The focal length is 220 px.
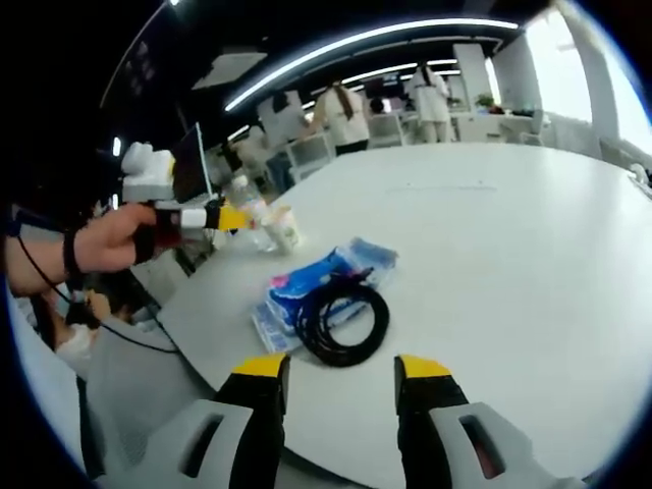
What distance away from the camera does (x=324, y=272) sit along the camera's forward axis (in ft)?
1.051

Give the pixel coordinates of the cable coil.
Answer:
(341, 321)

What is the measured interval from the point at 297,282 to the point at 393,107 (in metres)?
3.132

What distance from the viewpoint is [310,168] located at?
2.319 metres

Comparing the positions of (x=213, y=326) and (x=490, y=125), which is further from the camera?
(x=490, y=125)

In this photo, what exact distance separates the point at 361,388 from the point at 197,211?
26.2cm

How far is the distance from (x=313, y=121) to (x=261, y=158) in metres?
1.720

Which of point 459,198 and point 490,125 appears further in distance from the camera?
point 490,125

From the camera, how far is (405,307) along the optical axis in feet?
0.803

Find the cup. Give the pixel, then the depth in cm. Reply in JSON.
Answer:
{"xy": [283, 229], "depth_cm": 39.8}

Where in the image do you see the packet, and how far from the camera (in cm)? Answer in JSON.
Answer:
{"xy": [316, 280], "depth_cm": 31.3}

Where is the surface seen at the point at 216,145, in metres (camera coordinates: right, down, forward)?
(-2.703, -2.474, 3.902)

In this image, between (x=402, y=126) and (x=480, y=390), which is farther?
(x=402, y=126)

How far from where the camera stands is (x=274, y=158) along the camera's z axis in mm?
3041

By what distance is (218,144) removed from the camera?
3920mm

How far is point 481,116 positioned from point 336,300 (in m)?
3.305

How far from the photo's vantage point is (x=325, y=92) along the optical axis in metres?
1.701

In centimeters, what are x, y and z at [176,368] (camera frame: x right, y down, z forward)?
(-27.6, 19.9, 26.0)

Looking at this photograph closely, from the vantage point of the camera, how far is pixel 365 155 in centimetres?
100.4

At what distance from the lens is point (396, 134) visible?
7.460ft
